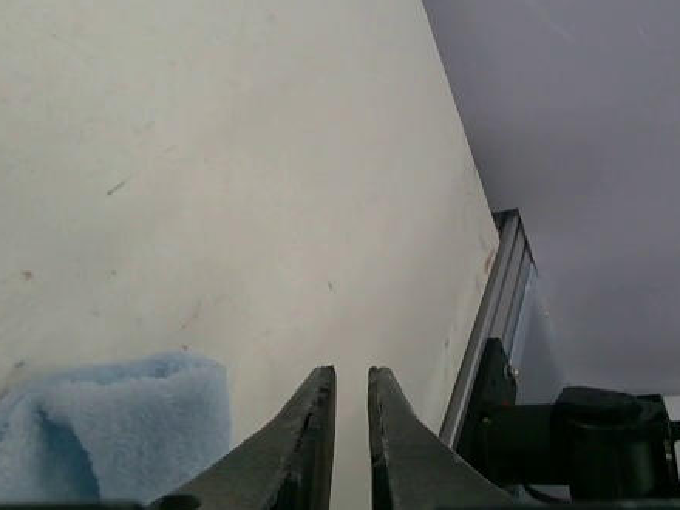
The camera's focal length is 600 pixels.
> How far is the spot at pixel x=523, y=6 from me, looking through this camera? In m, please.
I'd estimate 0.562 meters.
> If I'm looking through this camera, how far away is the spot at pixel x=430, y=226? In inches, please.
The camera is 18.7 inches from the spot at pixel x=430, y=226.
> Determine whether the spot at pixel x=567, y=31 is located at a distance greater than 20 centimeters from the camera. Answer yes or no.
Yes.
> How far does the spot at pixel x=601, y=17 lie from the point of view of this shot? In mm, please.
It's roughly 544 millimeters from the lens.
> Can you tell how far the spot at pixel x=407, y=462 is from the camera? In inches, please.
About 3.3 inches from the camera.
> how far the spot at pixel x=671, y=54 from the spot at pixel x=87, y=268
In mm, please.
Best guess: 547 millimeters.
